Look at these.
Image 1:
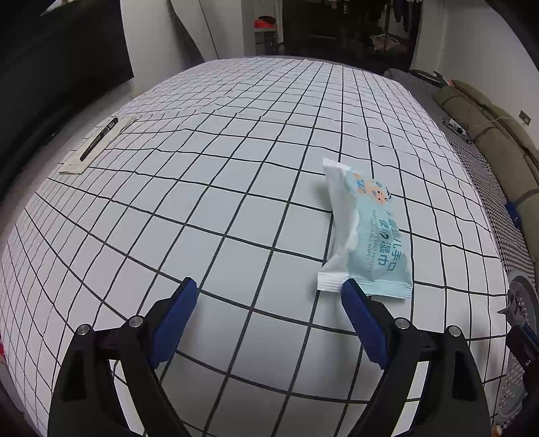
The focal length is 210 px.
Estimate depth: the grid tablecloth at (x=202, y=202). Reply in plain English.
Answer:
In this image, the depth of the grid tablecloth at (x=202, y=202) is roughly 17.9 cm.
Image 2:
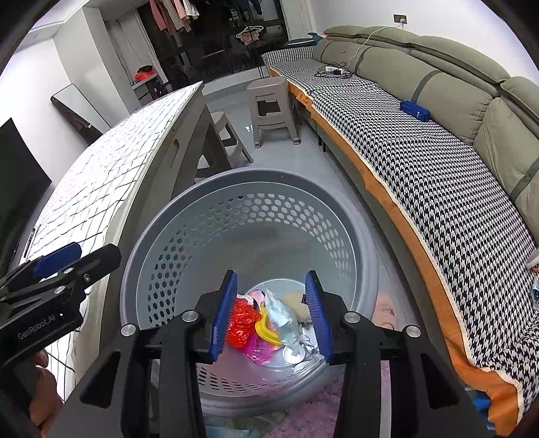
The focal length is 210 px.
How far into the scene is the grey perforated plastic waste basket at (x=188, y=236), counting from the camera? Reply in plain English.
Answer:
The distance from the camera to the grey perforated plastic waste basket at (x=188, y=236) is 28.1 cm.
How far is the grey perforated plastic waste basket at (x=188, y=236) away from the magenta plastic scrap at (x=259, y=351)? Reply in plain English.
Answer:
The grey perforated plastic waste basket at (x=188, y=236) and the magenta plastic scrap at (x=259, y=351) are 23.2 cm apart.
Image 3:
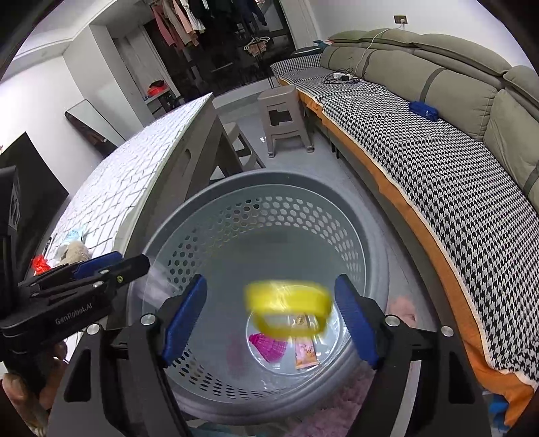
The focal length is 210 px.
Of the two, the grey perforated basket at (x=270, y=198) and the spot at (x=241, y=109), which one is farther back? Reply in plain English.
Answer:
From the camera's viewpoint, the farther of the grey perforated basket at (x=270, y=198) and the spot at (x=241, y=109) is the spot at (x=241, y=109).
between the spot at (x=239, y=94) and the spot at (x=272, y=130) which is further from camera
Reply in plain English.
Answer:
Between the spot at (x=272, y=130) and the spot at (x=239, y=94), the one that lies farther from the camera is the spot at (x=239, y=94).
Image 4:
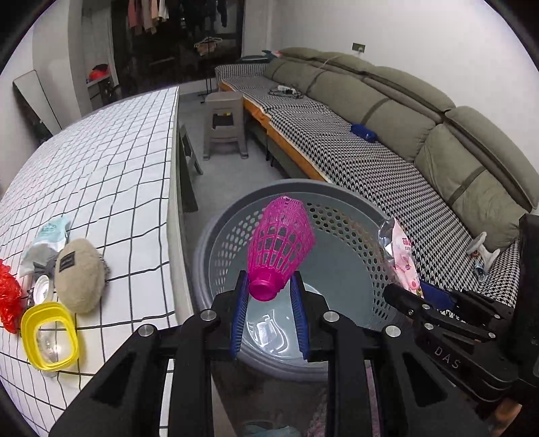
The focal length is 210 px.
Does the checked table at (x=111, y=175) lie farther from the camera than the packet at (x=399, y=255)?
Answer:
yes
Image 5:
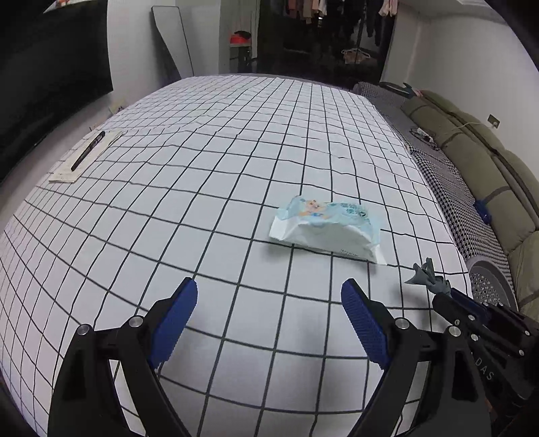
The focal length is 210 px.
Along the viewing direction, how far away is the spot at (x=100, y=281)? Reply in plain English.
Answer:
Along the camera's viewing axis, the spot at (x=100, y=281) is 14.5 cm out.
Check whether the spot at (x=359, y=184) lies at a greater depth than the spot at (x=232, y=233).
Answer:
yes
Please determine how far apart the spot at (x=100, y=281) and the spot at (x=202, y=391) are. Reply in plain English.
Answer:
The distance of the spot at (x=100, y=281) from the spot at (x=202, y=391) is about 13.8 cm.
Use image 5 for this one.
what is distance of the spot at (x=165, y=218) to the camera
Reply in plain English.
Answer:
The distance from the camera to the spot at (x=165, y=218) is 20.2 cm.
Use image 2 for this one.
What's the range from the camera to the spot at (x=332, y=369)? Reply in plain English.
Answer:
Looking through the camera, the spot at (x=332, y=369) is about 10.3 cm away.
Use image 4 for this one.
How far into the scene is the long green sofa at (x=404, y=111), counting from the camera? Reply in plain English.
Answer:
The camera is separated from the long green sofa at (x=404, y=111) by 93.0 cm.
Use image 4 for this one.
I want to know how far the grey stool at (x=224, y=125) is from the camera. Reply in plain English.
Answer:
The photo places the grey stool at (x=224, y=125) at a depth of 144.8 cm.
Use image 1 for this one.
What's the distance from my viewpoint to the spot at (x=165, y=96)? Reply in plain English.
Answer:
The spot at (x=165, y=96) lies at roughly 39.1 cm from the camera.
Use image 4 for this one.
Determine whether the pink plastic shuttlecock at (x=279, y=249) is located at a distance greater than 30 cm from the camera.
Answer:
no
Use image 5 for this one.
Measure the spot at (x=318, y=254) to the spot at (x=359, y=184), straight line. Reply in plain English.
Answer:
Measured point to point, the spot at (x=318, y=254) and the spot at (x=359, y=184) are 14.0 cm apart.
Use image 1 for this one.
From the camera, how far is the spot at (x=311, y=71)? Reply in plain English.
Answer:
The spot at (x=311, y=71) lies at roughly 47.8 cm from the camera.
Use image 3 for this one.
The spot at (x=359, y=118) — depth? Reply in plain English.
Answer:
Measured from the camera, the spot at (x=359, y=118) is 76.9 cm away.
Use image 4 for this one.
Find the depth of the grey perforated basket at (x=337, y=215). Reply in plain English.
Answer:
From the look of it, the grey perforated basket at (x=337, y=215) is 31.6 cm from the camera.
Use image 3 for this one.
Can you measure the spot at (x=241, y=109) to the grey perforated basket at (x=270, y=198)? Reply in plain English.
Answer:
Measured in 3D, the distance from the spot at (x=241, y=109) to the grey perforated basket at (x=270, y=198) is 324.2 cm.
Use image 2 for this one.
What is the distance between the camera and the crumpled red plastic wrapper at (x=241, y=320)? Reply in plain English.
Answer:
Measured from the camera, the crumpled red plastic wrapper at (x=241, y=320) is 32.2 cm away.
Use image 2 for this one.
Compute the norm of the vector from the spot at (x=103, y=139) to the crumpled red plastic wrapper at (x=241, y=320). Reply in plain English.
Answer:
In the real scene, the spot at (x=103, y=139) and the crumpled red plastic wrapper at (x=241, y=320) are separated by 103.6 cm, point to point.
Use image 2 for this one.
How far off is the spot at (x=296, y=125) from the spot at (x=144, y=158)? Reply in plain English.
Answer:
The real-world distance between the spot at (x=144, y=158) and the spot at (x=296, y=125) is approximately 161.8 cm.
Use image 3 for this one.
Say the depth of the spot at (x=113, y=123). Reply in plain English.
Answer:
Seen from the camera, the spot at (x=113, y=123) lies at a depth of 165.1 cm.
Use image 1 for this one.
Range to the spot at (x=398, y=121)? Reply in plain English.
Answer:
The estimated depth of the spot at (x=398, y=121) from the camera is 30.0 cm.
